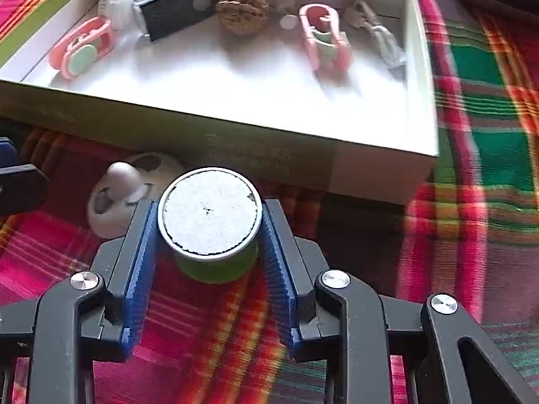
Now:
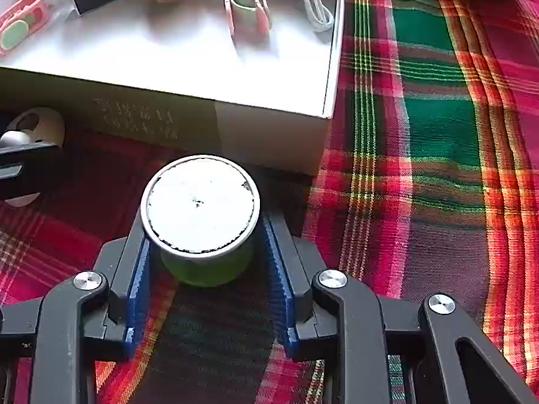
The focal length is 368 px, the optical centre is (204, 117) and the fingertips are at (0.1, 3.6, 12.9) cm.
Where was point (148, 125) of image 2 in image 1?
[258, 161]
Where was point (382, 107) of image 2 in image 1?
[454, 141]
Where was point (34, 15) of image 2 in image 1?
[102, 40]
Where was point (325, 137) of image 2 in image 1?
[424, 172]
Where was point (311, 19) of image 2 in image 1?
[384, 56]
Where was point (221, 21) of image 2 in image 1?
[299, 55]
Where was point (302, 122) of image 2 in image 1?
[412, 159]
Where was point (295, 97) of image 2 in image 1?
[392, 135]
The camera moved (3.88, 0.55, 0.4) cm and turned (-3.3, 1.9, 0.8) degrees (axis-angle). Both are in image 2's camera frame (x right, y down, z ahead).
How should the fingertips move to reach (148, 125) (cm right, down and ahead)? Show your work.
Match in image 1: (258, 161)
Lens distortion: small
Corrected for the turn = (258, 161) rotated by (3.3, -1.9, -0.8) degrees = (246, 139)
Parallax in x = 246 − 148 = 98 px
Pixels from centre = 246 − 204 = 42 px
Depth = (focal length × move right − pixels from centre × move ahead) ÷ parallax = (368 × 3.88 − 42 × 0.4) ÷ 98 = (1427.84 − 16.8) ÷ 98 = 1411.04 ÷ 98 = 14.4 cm
Right of the camera = (x − centre x) × depth ÷ focal length = (148 − 204) × 14.4 ÷ 368 = -2.2 cm
Down from the camera = (y − centre y) × depth ÷ focal length = (125 − 117) × 14.4 ÷ 368 = 0.3 cm
From the fingertips = (right, down, depth) − fingertips = (-2.2, 0.3, 14.4) − (0.1, 3.6, 12.9) = (-2.3, -3.3, 1.5) cm
Is that point where the fingertips would close? no
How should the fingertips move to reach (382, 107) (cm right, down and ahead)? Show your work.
Match in image 1: (454, 141)
Lens distortion: too large to triangulate
Depth ≈ 15.2 cm
Right of the camera ≈ 8.0 cm
Down from the camera ≈ -0.5 cm
From the fingertips = (right, down, depth) − fingertips = (8.0, -0.5, 15.2) − (0.1, 3.6, 12.9) = (7.9, -4.1, 2.3) cm
Is that point where the fingertips would close? no
